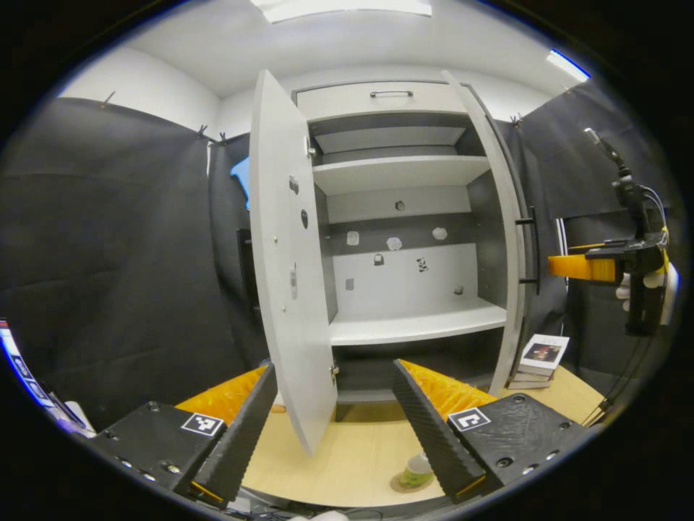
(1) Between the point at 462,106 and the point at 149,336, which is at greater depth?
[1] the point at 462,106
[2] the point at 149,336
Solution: [2] the point at 149,336
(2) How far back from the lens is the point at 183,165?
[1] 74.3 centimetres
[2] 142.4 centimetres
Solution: [1] 74.3 centimetres
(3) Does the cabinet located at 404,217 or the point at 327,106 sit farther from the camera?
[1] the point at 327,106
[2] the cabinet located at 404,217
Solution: [2] the cabinet located at 404,217
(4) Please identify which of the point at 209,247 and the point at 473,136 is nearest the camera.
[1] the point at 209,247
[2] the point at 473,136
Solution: [2] the point at 473,136
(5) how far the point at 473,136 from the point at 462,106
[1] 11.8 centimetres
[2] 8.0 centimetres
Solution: [1] 11.8 centimetres
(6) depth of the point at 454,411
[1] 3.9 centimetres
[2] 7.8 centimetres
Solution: [2] 7.8 centimetres
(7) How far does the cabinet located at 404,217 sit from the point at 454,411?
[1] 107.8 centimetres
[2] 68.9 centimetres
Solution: [2] 68.9 centimetres
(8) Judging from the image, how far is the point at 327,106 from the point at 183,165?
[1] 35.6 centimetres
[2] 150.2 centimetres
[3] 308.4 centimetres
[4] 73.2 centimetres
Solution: [4] 73.2 centimetres
